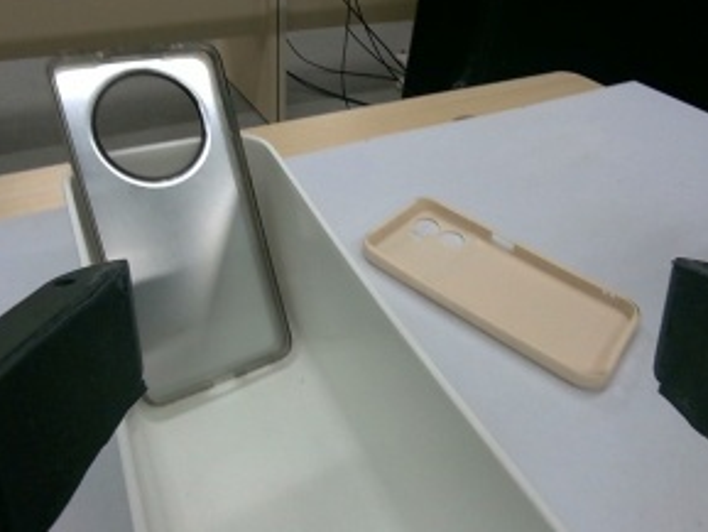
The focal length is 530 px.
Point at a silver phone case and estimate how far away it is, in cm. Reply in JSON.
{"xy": [177, 224], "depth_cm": 25.0}
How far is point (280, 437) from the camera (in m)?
0.244
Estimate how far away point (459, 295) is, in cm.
33.3
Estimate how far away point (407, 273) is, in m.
0.334
